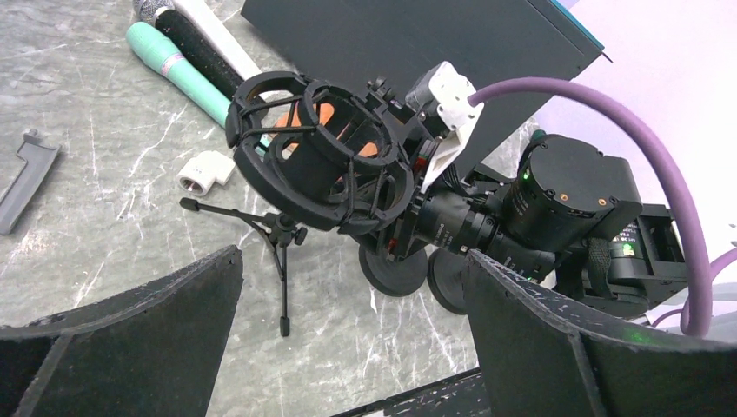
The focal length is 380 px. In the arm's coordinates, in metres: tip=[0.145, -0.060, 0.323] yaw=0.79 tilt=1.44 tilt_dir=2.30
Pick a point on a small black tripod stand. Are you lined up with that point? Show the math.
Small black tripod stand: at (282, 234)
Where the gripper would land if it went straight down: (216, 362)
Error right in the picture ≈ 0.032 m
Error up in the picture ≈ 0.128 m
Picture right, in the arm's axes = (cos(yaw), sin(yaw)) = (cos(0.79), sin(0.79)) = (0.704, 0.710)
Picture up, in the arm's axes = (-sin(yaw), cos(yaw)) = (-0.710, 0.704)
Move = error right × picture right + error up × picture up = 0.032 × (0.704, 0.710) + 0.128 × (-0.710, 0.704) = (-0.068, 0.113) m
New position = tip + move = (0.145, -0.060) + (-0.068, 0.113) = (0.077, 0.053) m
Length of the move = √((-0.068)² + 0.113²) = 0.132 m
Lined up (within 0.02 m)? 0.132 ≥ 0.02, so no
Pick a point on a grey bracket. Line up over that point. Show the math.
Grey bracket: at (36, 154)
Where the gripper would land if it went straight down: (216, 362)
Error right in the picture ≈ -0.223 m
Error up in the picture ≈ 0.186 m
Picture right, in the arm's axes = (cos(yaw), sin(yaw)) = (cos(0.79), sin(0.79)) = (0.704, 0.710)
Picture up, in the arm's axes = (-sin(yaw), cos(yaw)) = (-0.710, 0.704)
Move = error right × picture right + error up × picture up = -0.223 × (0.704, 0.710) + 0.186 × (-0.710, 0.704) = (-0.289, -0.027) m
New position = tip + move = (0.145, -0.060) + (-0.289, -0.027) = (-0.144, -0.087) m
Length of the move = √((-0.289)² + (-0.027)²) = 0.290 m
Lined up before moving (within 0.02 m)? 0.290 ≥ 0.02, so no
